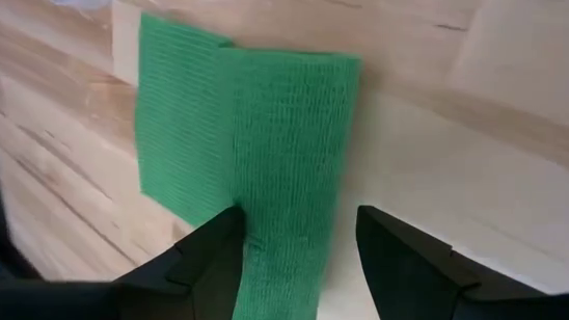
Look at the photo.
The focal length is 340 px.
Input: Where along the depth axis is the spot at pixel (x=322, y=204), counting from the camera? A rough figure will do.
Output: I'd say 11 centimetres.
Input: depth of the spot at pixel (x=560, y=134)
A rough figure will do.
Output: Looks like 8 centimetres.
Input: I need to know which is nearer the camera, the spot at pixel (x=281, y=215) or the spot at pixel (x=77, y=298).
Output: The spot at pixel (x=77, y=298) is nearer.
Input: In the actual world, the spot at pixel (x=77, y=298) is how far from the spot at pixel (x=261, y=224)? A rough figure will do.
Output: ~8 centimetres
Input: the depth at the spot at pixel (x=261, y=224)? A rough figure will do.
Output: Roughly 11 centimetres from the viewpoint.
